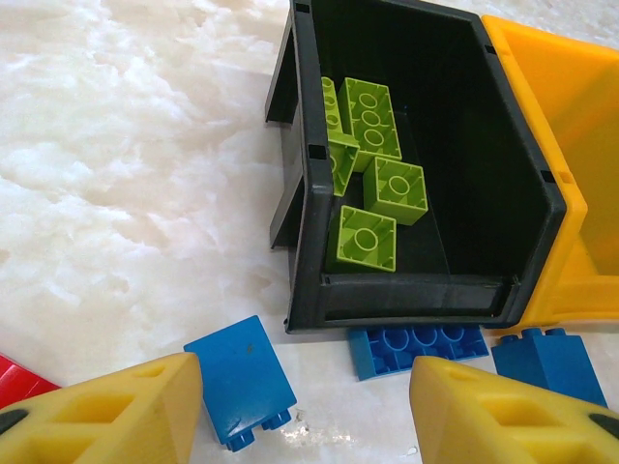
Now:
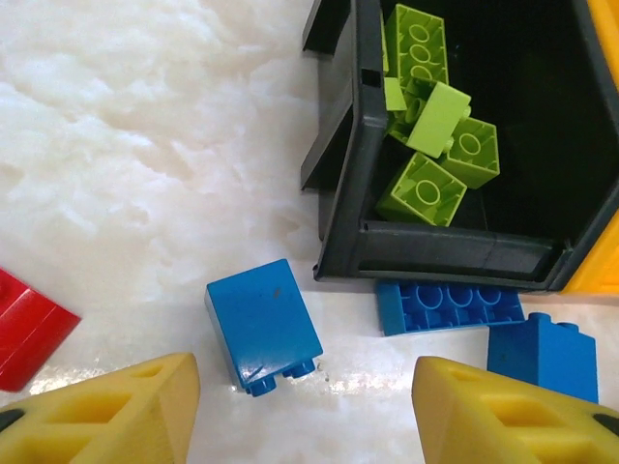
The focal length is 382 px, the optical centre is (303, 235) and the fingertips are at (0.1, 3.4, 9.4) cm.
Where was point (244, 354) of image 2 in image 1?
[221, 410]
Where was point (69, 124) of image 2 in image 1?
[52, 204]
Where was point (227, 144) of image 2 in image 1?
[200, 211]
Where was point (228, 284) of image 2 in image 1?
[203, 344]
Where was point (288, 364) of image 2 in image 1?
[264, 416]
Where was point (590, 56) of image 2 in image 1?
[509, 114]
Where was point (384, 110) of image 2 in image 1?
[330, 178]
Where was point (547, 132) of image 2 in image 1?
[488, 181]
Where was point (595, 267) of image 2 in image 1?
[544, 297]
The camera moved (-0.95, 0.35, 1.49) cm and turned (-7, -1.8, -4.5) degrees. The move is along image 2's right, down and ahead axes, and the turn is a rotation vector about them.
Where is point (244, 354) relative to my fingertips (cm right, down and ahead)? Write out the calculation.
In image 1: (221, 410)
Lens distortion: small
Corrected for the turn = (221, 410) rotated by (7, 1.8, 4.5) degrees = (226, 349)
Parallax in x = 226 - 244 = -18 px
Pixels from centre = 226 - 303 = -77 px
Depth = (focal length * move right - pixels from centre * move ahead) / parallax = (382 * (-0.95) - (-77) * 1.49) / (-18) = (-362.9 - (-114.73)) / (-18) = -248.17 / (-18) = 13.8 cm
Right of the camera = (x - centre x) * depth / focal length = (244 - 303) * 13.8 / 382 = -2.1 cm
Down from the camera = (y - centre y) * depth / focal length = (354 - 235) * 13.8 / 382 = 4.3 cm
From the fingertips = (right, down, depth) - fingertips = (-2.1, 4.3, 13.8) - (0.1, 3.4, 9.4) = (-2.2, 0.9, 4.4) cm
Would the fingertips close on that exact spot? no
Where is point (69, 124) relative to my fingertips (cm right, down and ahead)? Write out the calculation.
In image 1: (52, 204)
Lens distortion: small, but the point shifts too little to triangulate reliably
Depth by eye: about 17.4 cm
Right of the camera = (x - centre x) * depth / focal length = (69 - 303) * 17.4 / 382 = -10.7 cm
Down from the camera = (y - centre y) * depth / focal length = (124 - 235) * 17.4 / 382 = -5.1 cm
From the fingertips = (right, down, depth) - fingertips = (-10.7, -5.1, 17.4) - (0.1, 3.4, 9.4) = (-10.8, -8.5, 8.0) cm
Would the fingertips close on that exact spot? no
